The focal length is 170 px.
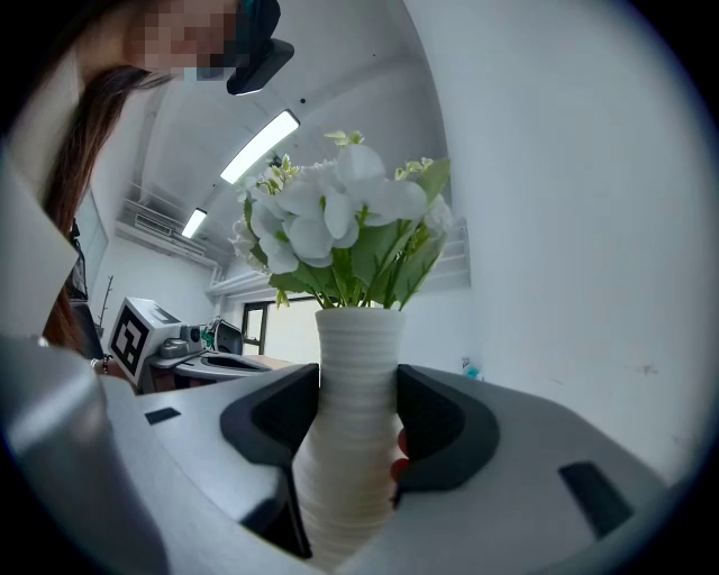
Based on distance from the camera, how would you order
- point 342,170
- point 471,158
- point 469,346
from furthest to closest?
1. point 469,346
2. point 471,158
3. point 342,170

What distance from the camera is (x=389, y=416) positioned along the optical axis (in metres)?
0.082

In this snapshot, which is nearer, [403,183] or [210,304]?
[403,183]

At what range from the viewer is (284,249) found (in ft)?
0.272

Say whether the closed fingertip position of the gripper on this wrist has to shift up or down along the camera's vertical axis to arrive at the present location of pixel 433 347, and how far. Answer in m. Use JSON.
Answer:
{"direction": "down", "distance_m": 0.556}

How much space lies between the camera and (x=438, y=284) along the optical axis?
1.578 meters

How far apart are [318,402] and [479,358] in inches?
55.66

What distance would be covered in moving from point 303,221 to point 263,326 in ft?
10.283

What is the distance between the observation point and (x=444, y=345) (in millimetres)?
1405

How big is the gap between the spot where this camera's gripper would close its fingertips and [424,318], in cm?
159.7

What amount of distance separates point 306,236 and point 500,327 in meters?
0.928

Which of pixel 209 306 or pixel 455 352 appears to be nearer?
pixel 455 352

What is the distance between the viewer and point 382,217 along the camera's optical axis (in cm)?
7.8

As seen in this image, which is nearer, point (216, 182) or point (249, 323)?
point (216, 182)

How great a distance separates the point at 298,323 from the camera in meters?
2.376

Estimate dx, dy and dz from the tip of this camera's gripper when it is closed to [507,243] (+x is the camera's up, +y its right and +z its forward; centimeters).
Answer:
(20.2, 56.7, 41.5)

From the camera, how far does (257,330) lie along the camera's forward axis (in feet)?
8.790

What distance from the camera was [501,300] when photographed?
638mm

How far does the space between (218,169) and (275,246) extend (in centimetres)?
280.1

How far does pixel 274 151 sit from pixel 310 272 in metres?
2.407

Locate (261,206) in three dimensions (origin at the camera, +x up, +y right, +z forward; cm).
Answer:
(4.1, -5.4, 7.9)

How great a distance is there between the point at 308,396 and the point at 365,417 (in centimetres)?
3.4

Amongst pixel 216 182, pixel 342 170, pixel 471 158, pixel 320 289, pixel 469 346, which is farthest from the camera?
pixel 216 182

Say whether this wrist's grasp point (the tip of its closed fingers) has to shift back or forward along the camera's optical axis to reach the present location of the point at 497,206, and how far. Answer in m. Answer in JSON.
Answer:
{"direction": "forward", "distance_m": 0.437}

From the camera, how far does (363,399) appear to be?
8.0 cm

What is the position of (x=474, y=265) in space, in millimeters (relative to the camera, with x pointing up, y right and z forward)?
(121, 843, 1116)

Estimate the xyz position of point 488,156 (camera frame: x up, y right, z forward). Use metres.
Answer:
(0.497, 0.504, 0.483)
